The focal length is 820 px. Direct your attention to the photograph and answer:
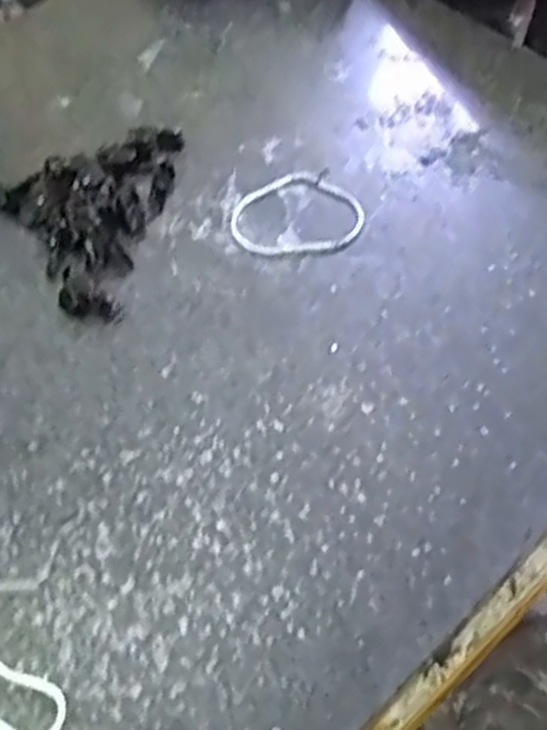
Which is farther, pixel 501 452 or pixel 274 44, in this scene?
pixel 274 44

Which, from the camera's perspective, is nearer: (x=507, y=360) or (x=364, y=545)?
(x=364, y=545)

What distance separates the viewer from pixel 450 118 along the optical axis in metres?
0.407

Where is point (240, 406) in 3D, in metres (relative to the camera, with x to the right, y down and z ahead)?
(-0.013, 0.017, 0.330)

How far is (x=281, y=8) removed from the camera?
0.469 m

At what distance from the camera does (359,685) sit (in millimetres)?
266

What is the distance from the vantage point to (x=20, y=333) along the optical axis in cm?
36.1

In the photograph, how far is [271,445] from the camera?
1.047ft

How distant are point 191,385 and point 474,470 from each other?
0.118 meters

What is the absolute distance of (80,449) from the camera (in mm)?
327

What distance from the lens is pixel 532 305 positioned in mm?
343

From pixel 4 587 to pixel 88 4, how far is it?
340 mm

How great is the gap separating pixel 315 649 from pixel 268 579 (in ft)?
0.100

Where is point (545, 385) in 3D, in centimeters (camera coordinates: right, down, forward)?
(10.8, 0.8, 32.1)

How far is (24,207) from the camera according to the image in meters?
0.397

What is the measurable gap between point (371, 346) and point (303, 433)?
49 millimetres

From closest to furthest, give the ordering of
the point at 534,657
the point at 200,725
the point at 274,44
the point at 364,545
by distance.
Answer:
the point at 200,725 < the point at 364,545 < the point at 534,657 < the point at 274,44

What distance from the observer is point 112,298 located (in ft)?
1.200

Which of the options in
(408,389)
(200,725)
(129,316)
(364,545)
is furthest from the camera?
(129,316)

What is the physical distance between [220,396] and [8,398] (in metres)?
0.089

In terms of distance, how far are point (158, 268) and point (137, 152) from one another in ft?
0.234

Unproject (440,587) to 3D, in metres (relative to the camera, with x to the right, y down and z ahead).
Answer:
(0.059, 0.078, 0.281)

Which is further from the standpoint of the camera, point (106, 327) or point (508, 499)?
point (106, 327)
